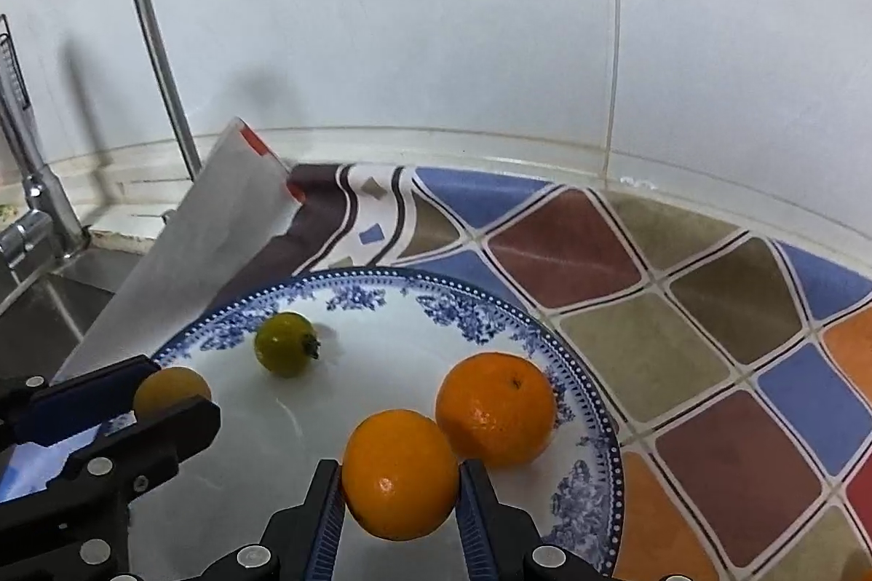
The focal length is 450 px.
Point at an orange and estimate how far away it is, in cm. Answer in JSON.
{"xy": [399, 474], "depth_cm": 10.2}
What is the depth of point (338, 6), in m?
0.214
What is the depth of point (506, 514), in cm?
8.9
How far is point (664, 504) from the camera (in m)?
0.141
